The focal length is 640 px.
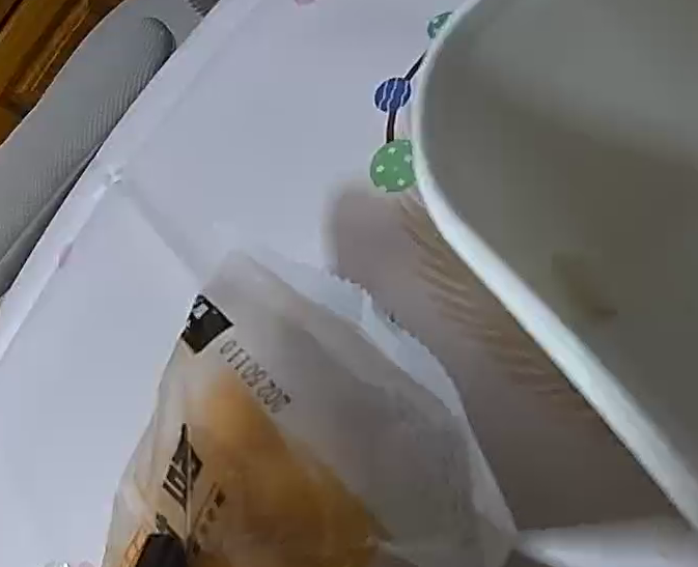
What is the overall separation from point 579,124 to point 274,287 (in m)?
0.065

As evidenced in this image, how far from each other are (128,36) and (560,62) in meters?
0.252

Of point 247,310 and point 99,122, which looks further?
point 99,122

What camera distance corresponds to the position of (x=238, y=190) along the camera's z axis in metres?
0.215

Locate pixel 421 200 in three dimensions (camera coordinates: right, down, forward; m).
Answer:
(0.020, -0.024, 0.178)

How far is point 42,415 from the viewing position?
236mm

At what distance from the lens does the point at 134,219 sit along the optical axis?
0.786ft

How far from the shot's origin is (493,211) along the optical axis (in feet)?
0.249

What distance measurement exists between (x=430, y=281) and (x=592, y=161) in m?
0.067

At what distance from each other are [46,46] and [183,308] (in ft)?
2.508

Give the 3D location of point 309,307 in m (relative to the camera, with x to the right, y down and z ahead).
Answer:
(-0.007, 0.004, 0.119)

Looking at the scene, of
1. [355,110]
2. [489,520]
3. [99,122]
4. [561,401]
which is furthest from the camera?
[99,122]

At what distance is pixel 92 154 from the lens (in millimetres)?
274

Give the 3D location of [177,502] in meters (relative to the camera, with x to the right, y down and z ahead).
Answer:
(-0.034, 0.042, 0.116)

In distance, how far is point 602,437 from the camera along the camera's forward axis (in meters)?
0.134

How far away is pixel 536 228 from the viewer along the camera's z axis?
9.9cm

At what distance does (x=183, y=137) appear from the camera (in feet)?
0.786

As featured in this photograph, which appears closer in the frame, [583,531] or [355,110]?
[583,531]

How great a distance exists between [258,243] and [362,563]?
127 millimetres

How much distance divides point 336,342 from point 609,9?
74 millimetres

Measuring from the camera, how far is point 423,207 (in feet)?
0.581

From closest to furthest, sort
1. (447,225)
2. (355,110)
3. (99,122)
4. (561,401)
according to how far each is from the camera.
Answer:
(447,225)
(561,401)
(355,110)
(99,122)

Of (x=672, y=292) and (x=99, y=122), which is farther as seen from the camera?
(x=99, y=122)
